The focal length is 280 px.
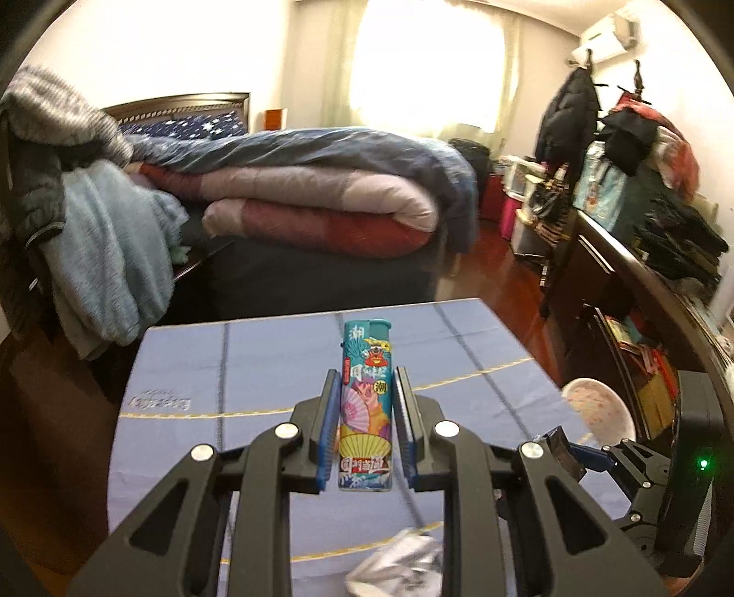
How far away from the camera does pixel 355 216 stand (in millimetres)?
516

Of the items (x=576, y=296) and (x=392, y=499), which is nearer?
(x=392, y=499)

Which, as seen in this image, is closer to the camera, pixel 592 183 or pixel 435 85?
pixel 592 183

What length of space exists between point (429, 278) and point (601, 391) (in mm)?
468

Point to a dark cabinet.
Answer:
[642,294]

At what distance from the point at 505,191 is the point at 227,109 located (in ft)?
8.443

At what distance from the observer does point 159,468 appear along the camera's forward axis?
18.6cm

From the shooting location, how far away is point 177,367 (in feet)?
0.959

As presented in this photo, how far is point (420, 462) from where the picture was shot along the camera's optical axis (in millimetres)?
69

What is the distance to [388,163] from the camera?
47.1 cm

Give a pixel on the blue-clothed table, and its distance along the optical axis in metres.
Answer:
(275, 358), 0.332 metres

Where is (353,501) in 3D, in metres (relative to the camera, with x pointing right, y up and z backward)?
(-0.013, -0.173, -0.206)

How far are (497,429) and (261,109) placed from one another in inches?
128.75

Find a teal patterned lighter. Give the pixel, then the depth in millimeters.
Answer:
(366, 404), 107 millimeters

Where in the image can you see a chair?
[92,239]

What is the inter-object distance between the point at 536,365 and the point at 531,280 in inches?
62.74

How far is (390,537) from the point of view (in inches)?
7.05

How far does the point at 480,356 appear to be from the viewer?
0.373m

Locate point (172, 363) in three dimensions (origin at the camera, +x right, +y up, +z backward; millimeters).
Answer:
(-251, -75, -293)

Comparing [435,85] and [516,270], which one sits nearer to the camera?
[516,270]

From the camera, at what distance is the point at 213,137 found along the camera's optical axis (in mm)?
1486
